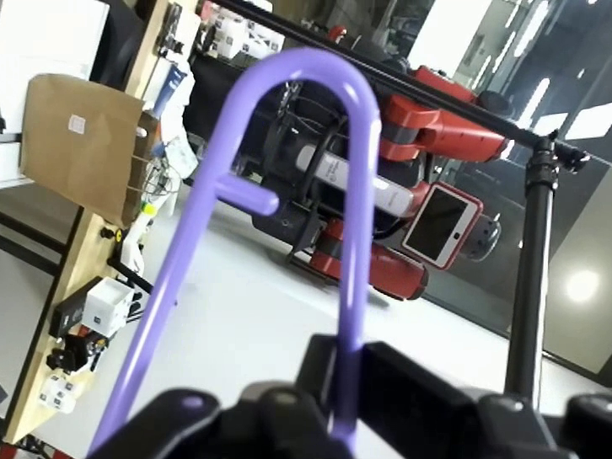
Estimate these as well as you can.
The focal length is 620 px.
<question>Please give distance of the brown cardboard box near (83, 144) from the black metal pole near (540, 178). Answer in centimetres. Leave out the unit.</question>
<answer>100.3</answer>
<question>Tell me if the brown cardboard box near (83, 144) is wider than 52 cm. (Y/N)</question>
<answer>N</answer>
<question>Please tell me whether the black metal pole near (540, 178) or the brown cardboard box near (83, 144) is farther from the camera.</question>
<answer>brown cardboard box</answer>
